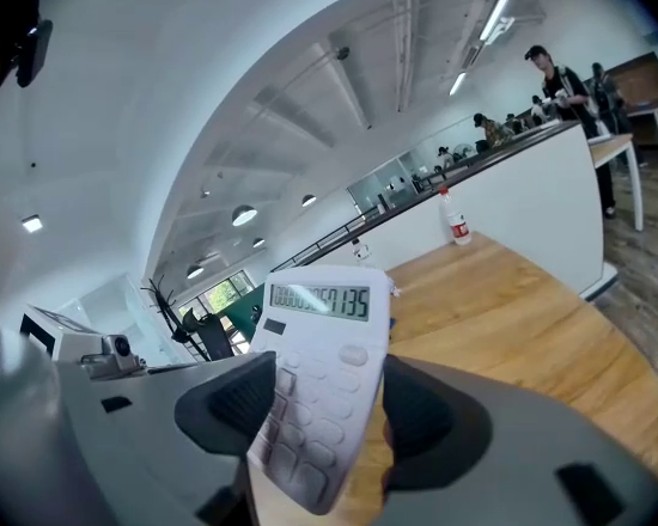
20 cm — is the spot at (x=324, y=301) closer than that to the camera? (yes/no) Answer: yes
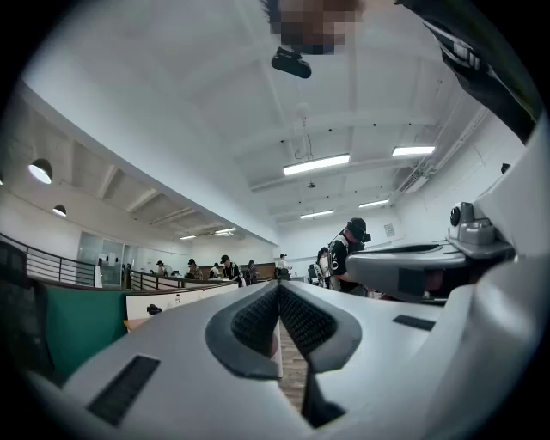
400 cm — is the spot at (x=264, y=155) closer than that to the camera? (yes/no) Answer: yes
